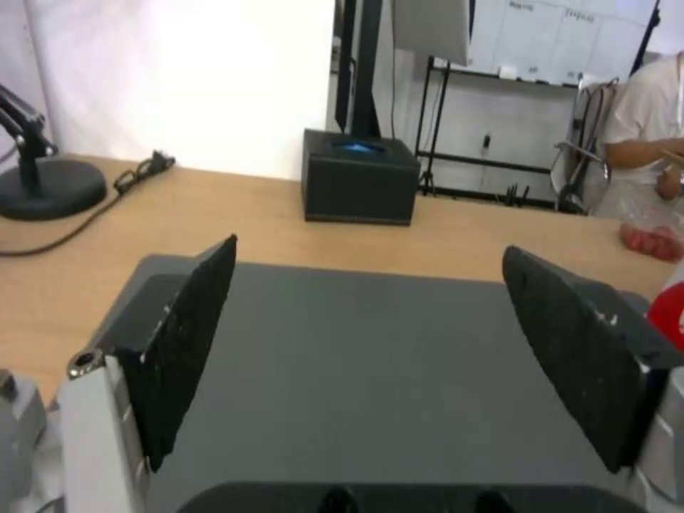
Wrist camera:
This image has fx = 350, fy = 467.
Report the point-to-point distance between point <568, 338> and point <405, 337>. Report lengths in centimetres. Roughly is fine.
Just about 34 cm.
How far does point <263, 387> lie from the point of view of this shot? Report lengths in centimetres. Roughly is fine.
Estimated at 35 cm.
Assess if point <405, 337> is at a larger distance from the camera than point <390, 222>. (yes/no)
No.
Tell me if point <680, 113> is farther away than point <559, 338>. (yes/no)
Yes.
Estimate the camera's range to point <568, 338>. Report lengths in centimetres. Roughly is fine.
Roughly 9 cm.
What is the direct line distance between point <630, 167> and point <559, 338>? Report lengths in centimetres. Roughly is fine.
Around 220 cm.
